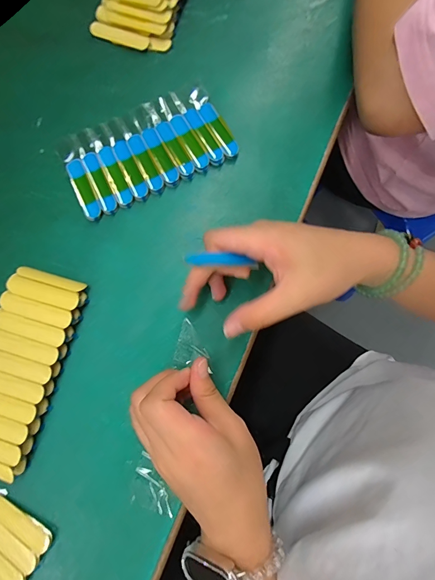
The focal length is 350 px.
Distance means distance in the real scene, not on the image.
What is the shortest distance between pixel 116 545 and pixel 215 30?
0.476 metres

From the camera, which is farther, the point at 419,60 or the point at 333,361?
the point at 333,361

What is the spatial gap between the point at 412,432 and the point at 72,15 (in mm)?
481

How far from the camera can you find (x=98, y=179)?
1.039 feet

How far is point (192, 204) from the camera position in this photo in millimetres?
322

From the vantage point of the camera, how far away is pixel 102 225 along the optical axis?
31.4cm

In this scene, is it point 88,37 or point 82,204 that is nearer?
point 82,204

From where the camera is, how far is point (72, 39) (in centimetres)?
34.9

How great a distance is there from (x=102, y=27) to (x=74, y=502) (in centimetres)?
44.0

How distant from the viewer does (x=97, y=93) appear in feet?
1.116

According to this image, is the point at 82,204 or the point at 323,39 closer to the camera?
the point at 82,204

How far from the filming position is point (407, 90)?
265mm

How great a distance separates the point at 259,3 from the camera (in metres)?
0.362

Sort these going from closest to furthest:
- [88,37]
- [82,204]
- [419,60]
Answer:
[419,60] < [82,204] < [88,37]

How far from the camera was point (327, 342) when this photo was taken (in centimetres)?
51.5

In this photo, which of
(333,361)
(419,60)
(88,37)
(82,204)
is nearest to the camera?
(419,60)

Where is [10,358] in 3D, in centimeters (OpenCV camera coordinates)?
(-16.8, 5.5, 28.0)

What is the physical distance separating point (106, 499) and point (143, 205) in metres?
0.248

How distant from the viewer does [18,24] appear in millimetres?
353

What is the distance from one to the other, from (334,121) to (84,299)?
293mm

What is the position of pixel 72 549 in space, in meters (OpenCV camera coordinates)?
(-0.111, 0.199, 0.269)

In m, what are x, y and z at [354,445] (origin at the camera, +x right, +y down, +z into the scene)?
(0.103, 0.116, 0.263)

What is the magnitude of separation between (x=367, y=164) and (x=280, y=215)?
29.1 centimetres
